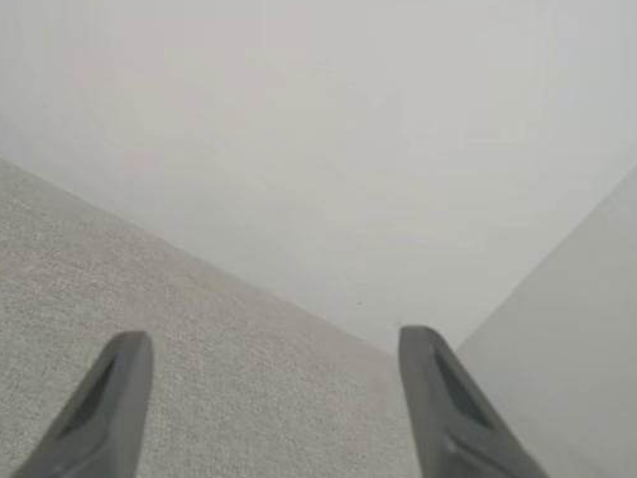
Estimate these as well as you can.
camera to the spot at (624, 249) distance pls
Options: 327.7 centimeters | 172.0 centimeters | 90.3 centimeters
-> 90.3 centimeters
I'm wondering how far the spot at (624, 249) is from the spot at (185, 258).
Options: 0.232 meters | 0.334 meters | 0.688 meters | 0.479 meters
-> 0.688 meters
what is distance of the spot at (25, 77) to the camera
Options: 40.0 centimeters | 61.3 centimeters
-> 61.3 centimeters
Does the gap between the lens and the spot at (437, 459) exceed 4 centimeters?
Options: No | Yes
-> Yes
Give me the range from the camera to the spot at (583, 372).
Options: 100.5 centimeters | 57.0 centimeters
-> 100.5 centimeters
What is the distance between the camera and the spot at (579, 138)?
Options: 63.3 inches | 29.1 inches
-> 29.1 inches
